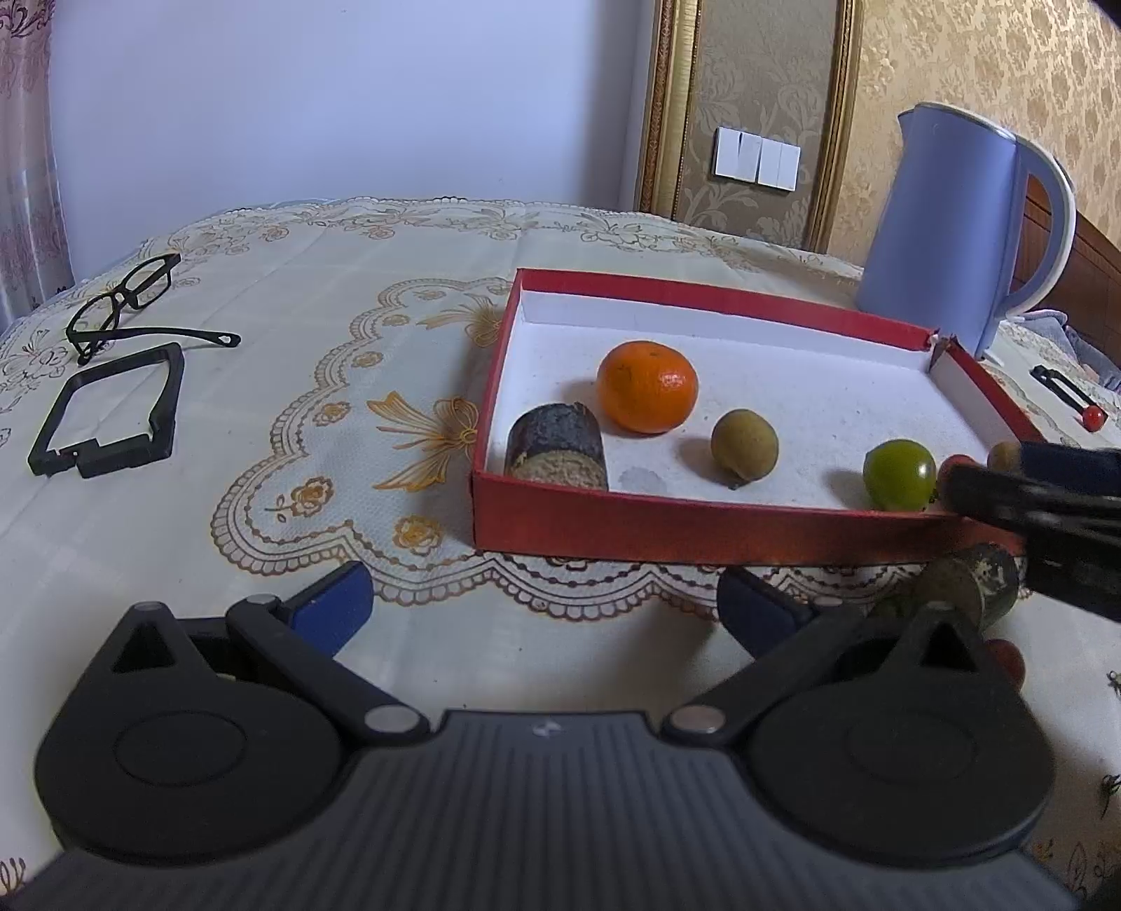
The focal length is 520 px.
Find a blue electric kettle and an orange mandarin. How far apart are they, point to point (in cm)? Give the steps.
Blue electric kettle: at (964, 228), depth ≈ 30.9 cm
Orange mandarin: at (649, 386), depth ≈ 20.9 cm
Offset across the image ≈ 35.1 cm
Depth offset = 30.9 − 20.9 = 10.0 cm
Straight-line distance = √(offset across the image² + depth offset²) = √(35.1² + 10.0²) = 36.5 cm
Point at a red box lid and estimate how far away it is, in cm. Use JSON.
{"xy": [673, 532], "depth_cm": 15.7}
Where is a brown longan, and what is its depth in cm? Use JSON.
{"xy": [744, 445], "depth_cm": 19.2}
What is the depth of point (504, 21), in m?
0.667
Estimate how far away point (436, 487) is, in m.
0.191
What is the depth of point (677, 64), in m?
0.657
